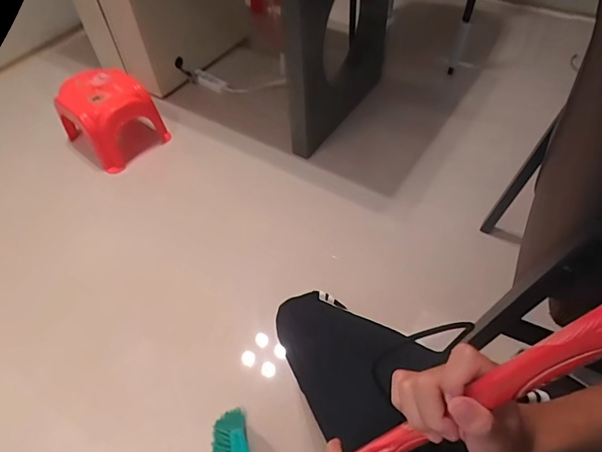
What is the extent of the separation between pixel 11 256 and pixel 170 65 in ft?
3.87

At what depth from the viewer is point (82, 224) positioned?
65.66 inches

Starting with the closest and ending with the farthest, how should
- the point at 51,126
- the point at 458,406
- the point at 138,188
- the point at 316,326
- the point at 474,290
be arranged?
the point at 458,406 < the point at 316,326 < the point at 474,290 < the point at 138,188 < the point at 51,126

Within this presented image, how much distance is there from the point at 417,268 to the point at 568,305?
733 millimetres

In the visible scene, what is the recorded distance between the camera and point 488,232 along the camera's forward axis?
1280 mm

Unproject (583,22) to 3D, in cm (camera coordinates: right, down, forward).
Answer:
(97.8, -70.3, 144.6)

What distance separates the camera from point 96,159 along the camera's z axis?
1743 mm

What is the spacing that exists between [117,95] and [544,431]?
1739 mm

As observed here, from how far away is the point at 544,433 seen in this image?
0.33m

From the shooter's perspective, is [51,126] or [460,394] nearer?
[460,394]

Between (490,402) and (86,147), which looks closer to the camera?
(490,402)

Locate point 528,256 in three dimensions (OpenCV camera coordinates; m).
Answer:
(0.352, 0.047, 0.648)

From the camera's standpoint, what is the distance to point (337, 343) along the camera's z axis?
597 millimetres

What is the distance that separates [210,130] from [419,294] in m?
1.11

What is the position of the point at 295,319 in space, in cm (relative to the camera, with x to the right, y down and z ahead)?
(-0.8, 14.1, 62.9)

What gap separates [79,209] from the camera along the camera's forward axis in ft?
5.46

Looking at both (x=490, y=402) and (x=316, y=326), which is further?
(x=316, y=326)

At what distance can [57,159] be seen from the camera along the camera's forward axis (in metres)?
1.79

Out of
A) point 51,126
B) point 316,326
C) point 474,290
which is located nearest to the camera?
point 316,326

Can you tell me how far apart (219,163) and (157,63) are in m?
0.88

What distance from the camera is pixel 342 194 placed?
148.4 centimetres

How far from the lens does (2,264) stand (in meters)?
1.65

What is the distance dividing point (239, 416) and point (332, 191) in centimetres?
82.8
